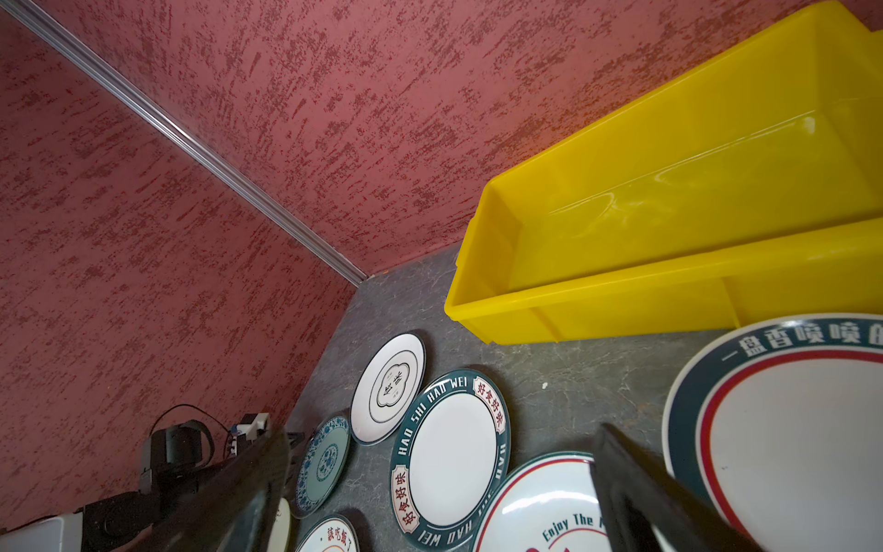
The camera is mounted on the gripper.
Is the pale plate at [774, 443] on the gripper's right or left side?
=> right
What distance along the pointing axis separates the jaws from the pale plate at [774, 443]? Report lengths in centimetres. Round it. Leave out the unit.
=> 7
